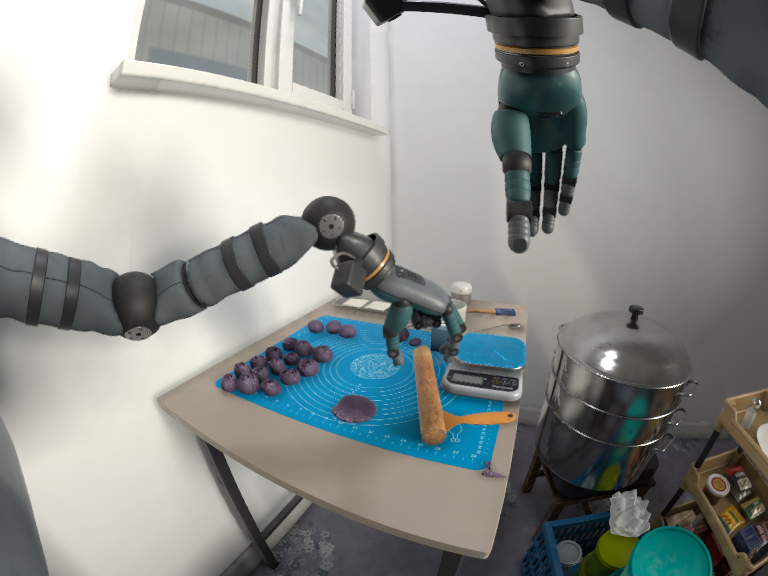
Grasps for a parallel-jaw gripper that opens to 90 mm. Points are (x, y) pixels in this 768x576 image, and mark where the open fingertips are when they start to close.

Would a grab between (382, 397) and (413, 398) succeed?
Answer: No

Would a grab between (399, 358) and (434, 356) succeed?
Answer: No

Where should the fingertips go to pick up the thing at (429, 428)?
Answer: [[409, 392], [441, 392]]

